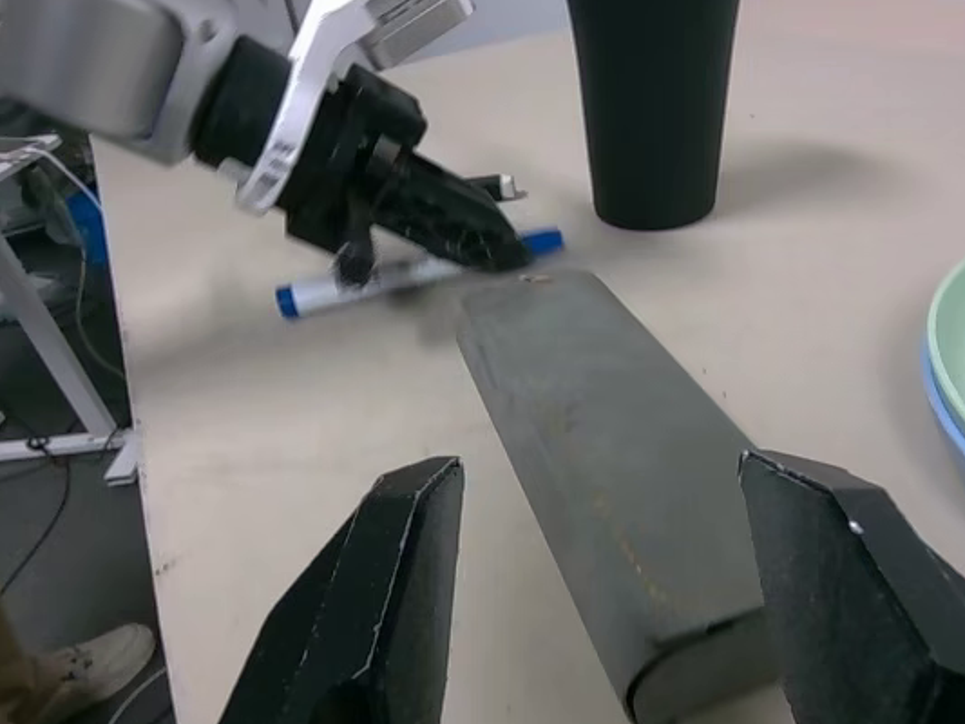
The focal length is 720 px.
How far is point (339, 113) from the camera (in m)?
0.25
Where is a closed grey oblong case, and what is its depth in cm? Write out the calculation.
Position in the image: (605, 473)
Endpoints: (540, 524), (741, 433)
Span in pixels = √((741 - 540)² + (524 - 433)²) = 221 px
Physical span ≈ 5.6 cm
Depth = focal length × physical span / span in pixels = 720 × 5.6 / 221 = 18.2 cm
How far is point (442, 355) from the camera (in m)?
0.27
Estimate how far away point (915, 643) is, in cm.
6.2
